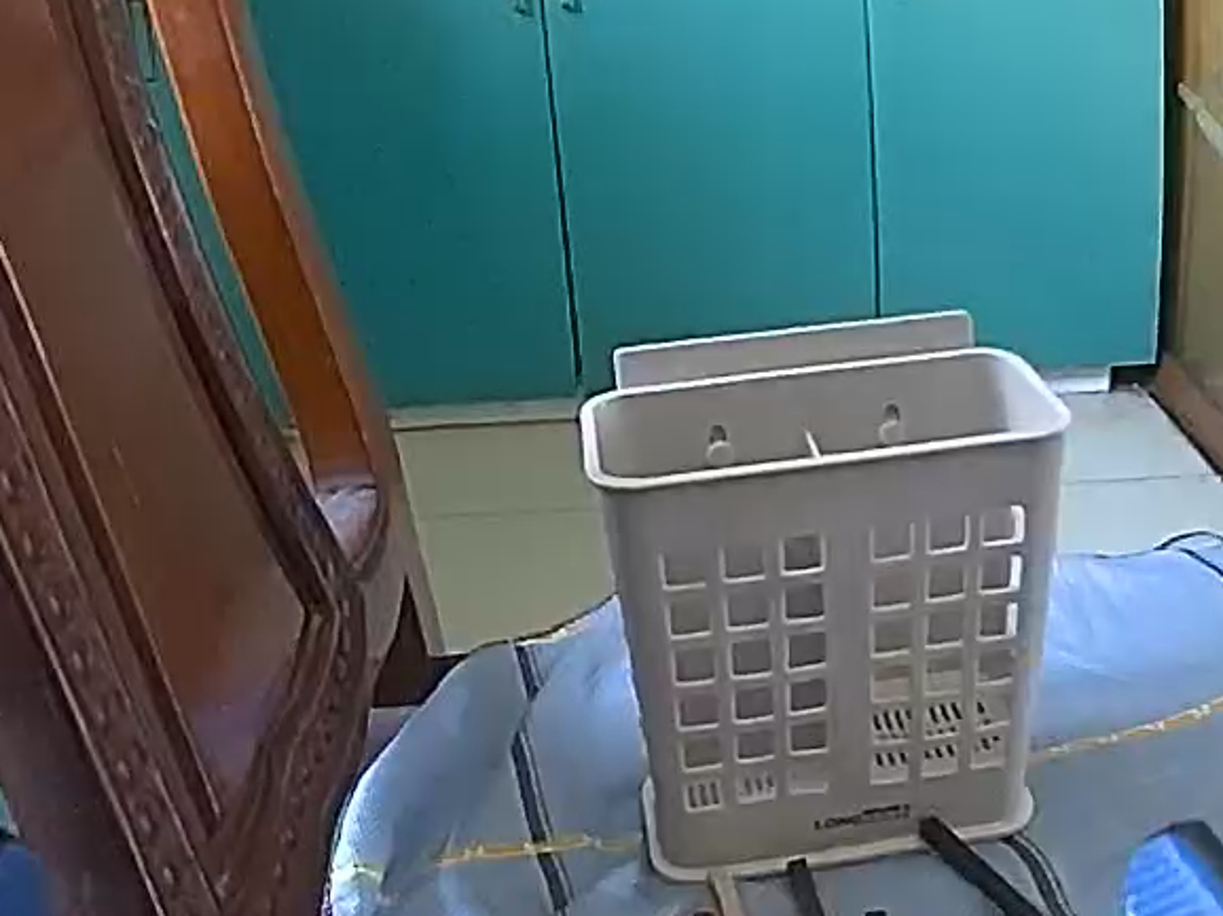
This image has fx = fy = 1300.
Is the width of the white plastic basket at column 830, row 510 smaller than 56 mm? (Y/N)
N

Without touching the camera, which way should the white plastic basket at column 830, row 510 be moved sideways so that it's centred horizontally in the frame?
left

